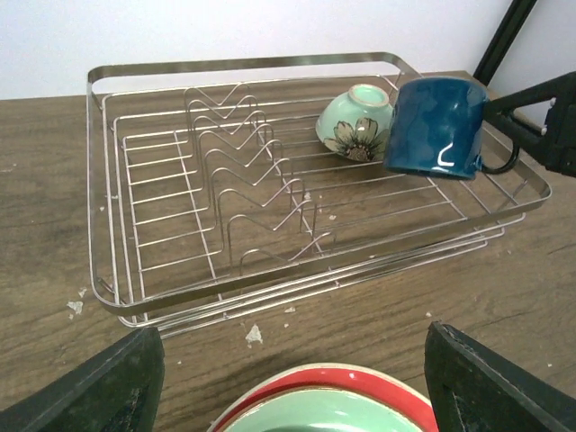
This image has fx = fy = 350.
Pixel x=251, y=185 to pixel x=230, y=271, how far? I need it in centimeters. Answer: Best guess: 13.1 centimeters.
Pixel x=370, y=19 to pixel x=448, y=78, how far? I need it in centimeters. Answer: Best guess: 37.6 centimeters.
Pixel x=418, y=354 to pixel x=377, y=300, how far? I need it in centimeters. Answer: Best guess: 6.3 centimeters.
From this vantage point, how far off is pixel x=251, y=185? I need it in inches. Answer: Somewhere near 17.7 inches.
